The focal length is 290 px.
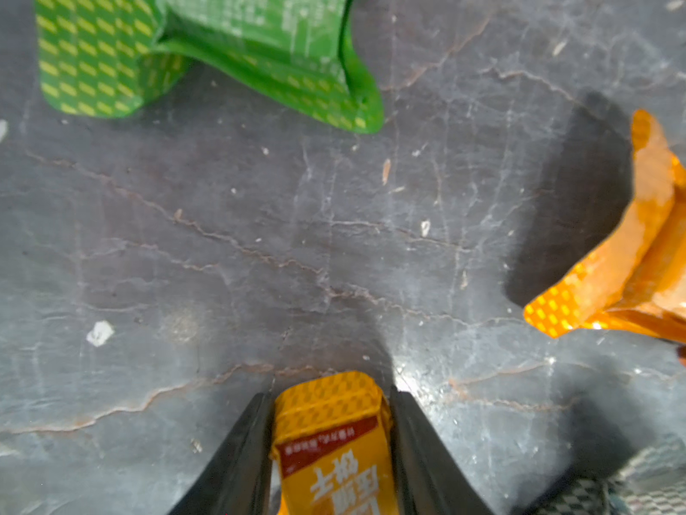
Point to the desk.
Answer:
(224,245)

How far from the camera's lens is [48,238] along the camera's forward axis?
0.258 ft

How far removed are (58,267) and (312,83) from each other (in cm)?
8.9

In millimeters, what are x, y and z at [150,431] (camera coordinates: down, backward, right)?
(54, -92, -63)

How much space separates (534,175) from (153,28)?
0.382ft

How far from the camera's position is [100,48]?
0.208ft

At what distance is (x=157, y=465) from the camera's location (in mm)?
94

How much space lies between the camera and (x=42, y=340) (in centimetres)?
8.3

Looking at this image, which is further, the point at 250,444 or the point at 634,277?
the point at 634,277

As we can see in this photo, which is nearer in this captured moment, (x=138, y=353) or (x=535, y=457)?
(x=138, y=353)

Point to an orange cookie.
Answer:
(330, 445)

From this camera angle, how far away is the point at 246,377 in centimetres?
9.4

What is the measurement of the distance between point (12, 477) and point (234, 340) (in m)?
0.082

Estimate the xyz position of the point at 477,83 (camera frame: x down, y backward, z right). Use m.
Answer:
(-0.051, -0.091, 0.042)

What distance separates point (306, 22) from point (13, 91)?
0.269ft

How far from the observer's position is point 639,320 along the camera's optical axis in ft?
0.326

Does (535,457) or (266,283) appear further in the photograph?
(535,457)

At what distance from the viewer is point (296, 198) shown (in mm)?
88

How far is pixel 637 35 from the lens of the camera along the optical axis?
0.096 metres
